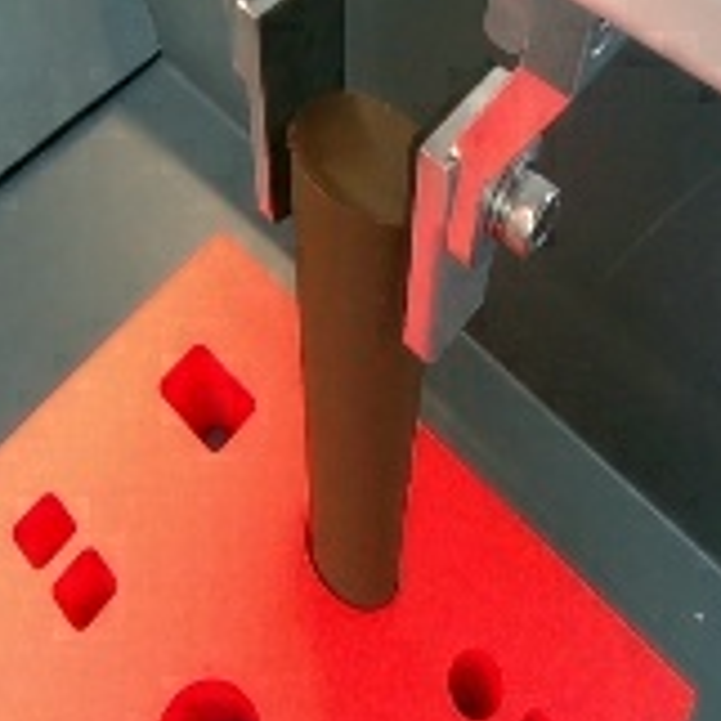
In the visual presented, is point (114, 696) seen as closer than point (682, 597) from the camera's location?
Yes

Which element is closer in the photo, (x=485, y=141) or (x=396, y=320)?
(x=485, y=141)

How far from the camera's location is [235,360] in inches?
11.04

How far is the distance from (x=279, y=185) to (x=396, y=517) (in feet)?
0.278

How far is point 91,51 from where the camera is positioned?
405 mm

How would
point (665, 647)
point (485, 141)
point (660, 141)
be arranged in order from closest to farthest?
point (485, 141) < point (660, 141) < point (665, 647)

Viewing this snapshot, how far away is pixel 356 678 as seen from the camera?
0.747 feet

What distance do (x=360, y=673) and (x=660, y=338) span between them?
160 millimetres

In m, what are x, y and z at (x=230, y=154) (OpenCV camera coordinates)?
(-0.074, -0.088, 0.397)

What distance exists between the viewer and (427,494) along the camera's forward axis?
258 millimetres

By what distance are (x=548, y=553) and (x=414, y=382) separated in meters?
0.109

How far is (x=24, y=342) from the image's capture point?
0.336 metres

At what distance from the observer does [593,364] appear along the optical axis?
1.025 feet

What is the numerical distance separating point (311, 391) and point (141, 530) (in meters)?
0.107

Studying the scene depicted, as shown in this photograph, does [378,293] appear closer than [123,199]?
Yes

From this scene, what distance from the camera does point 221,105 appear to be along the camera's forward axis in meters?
0.409

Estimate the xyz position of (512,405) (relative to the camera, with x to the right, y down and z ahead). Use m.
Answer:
(0.072, 0.016, 0.335)

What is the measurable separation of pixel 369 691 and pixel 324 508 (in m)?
0.055

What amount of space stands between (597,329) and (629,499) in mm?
60

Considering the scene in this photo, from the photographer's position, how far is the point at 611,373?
1.010 ft

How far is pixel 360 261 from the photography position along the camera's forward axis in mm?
138

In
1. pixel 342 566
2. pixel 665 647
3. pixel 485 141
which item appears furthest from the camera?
pixel 665 647

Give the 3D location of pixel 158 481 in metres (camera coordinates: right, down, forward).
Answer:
(-0.075, 0.034, 0.256)
